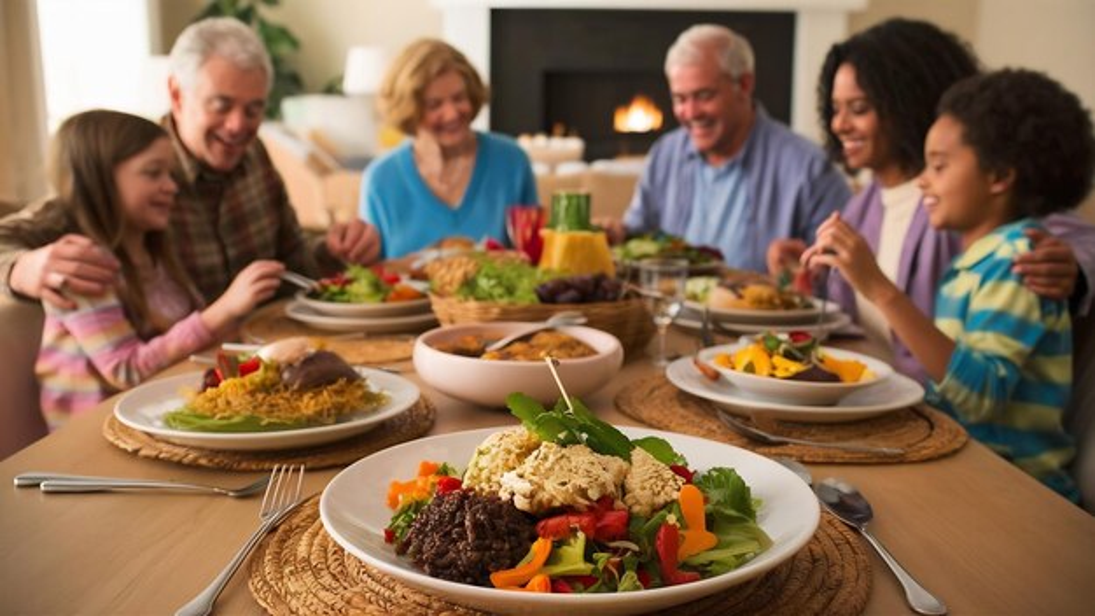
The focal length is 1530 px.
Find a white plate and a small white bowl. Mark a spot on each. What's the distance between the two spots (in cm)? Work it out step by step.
White plate: pixel (174, 389), depth ~ 151.7 cm
Small white bowl: pixel (513, 371), depth ~ 145.7 cm
Gap across the image ~ 33.9 cm
Depth gap = 151.7 - 145.7 = 6.0 cm
Distance = sqrt(gap across the image**2 + depth gap**2) = sqrt(33.9**2 + 6.0**2) = 34.4 cm
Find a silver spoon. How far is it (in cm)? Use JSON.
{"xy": [789, 440], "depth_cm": 141.1}
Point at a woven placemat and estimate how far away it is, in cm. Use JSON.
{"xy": [871, 431], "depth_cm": 145.8}
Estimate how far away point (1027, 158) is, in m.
2.002
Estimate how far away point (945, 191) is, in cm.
205.4
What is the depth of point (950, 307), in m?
1.963
